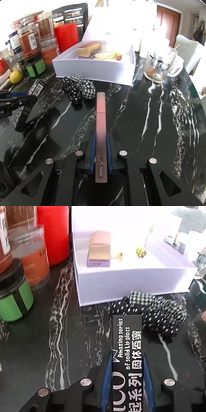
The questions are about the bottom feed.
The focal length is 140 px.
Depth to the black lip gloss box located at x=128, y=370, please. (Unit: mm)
About 100 mm.
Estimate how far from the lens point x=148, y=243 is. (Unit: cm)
About 37.5 cm.
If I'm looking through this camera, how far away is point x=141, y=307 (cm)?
About 18.7 cm.
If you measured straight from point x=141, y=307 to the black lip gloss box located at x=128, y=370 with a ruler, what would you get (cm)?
About 10.5 cm.
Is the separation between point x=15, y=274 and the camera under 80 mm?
No.
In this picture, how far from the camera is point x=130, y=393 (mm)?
About 90 mm.
